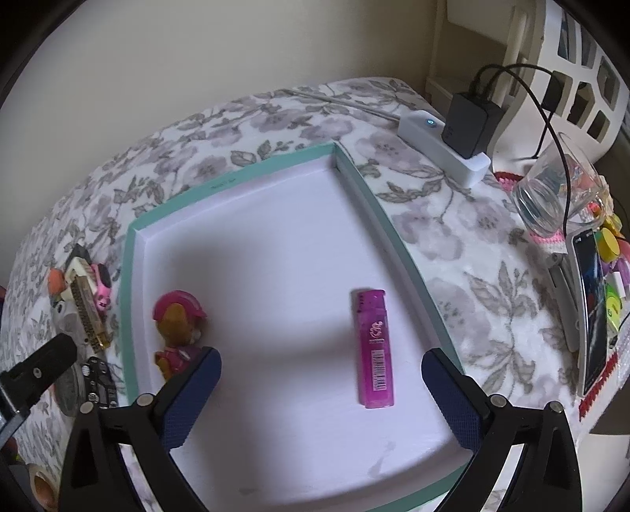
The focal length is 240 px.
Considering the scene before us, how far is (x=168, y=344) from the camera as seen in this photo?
14.5 cm

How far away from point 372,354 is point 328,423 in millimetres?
56

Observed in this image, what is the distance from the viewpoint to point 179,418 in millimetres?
64

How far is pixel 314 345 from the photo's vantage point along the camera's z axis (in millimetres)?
163

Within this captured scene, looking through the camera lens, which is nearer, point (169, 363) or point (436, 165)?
point (169, 363)

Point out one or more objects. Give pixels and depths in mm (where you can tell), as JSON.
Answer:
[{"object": "white power strip", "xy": [441, 150], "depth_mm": 212}, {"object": "pink-hatted toy dog", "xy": [177, 327], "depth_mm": 138}, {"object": "pink lighter", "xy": [374, 347], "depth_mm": 148}, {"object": "teal-rimmed white tray", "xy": [252, 177], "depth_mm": 212}, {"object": "phone", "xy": [591, 311]}, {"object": "glass", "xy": [551, 193]}]

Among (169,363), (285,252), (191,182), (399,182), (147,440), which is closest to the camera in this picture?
(147,440)

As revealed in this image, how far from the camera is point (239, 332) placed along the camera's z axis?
0.557 ft

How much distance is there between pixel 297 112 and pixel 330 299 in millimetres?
278

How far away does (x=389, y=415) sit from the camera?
0.139 m

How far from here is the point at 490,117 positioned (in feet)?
0.464

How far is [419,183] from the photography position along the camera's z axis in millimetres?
219

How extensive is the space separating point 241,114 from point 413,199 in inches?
11.46

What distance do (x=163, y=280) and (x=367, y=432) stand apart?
21.2 cm

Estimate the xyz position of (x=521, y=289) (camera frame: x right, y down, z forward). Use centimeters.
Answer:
(18.6, 1.1, 16.7)

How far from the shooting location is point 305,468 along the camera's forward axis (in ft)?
0.418

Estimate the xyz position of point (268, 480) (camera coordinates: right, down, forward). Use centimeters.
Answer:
(-3.6, 14.3, 12.4)

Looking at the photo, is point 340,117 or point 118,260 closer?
point 118,260
